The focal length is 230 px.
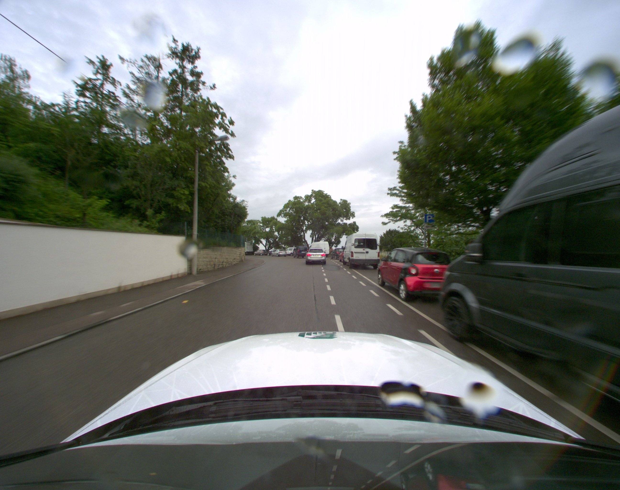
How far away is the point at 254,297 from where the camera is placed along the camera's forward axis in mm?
7258

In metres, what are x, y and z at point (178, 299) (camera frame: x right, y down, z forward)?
(-4.42, 1.80, 7.54)

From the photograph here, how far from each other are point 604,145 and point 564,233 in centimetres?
84

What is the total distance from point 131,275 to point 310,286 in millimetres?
7470

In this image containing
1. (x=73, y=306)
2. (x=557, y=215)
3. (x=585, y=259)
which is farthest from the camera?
(x=73, y=306)

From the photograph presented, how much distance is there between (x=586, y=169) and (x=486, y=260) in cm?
151

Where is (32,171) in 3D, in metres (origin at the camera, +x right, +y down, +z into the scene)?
(-10.33, -2.59, 8.49)

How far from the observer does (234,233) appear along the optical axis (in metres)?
26.2

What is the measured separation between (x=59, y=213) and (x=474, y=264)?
15.0m

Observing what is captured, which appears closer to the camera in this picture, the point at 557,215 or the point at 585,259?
the point at 585,259

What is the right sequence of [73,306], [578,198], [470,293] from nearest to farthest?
[578,198] < [470,293] < [73,306]

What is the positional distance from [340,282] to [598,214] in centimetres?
781

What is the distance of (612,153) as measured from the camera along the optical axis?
2.07 meters

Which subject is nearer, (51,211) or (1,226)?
(1,226)

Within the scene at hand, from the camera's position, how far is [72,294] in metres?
7.20

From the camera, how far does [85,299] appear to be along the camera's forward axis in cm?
744

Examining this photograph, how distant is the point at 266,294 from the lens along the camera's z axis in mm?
7517

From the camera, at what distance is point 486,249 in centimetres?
349

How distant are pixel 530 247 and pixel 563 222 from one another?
1.28 ft

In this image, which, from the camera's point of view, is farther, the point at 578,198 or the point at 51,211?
the point at 51,211

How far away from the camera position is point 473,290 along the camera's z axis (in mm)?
3550

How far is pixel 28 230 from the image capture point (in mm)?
6153

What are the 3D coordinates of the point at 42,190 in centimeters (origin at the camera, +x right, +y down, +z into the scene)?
(-1217, -233, 1037)
